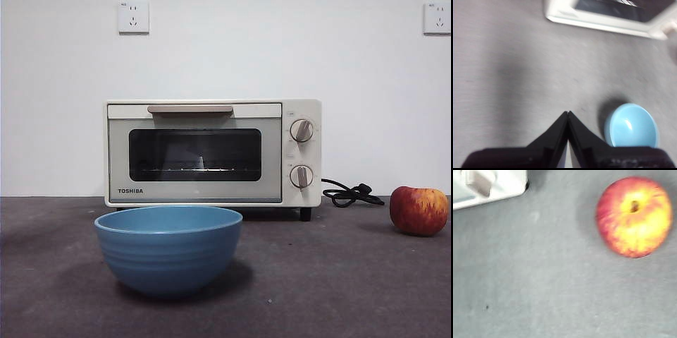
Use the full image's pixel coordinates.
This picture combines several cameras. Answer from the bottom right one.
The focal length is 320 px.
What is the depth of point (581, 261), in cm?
37.4
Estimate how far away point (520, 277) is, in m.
0.394
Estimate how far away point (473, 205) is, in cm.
44.5
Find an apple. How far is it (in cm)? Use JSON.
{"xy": [634, 217], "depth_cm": 29.8}
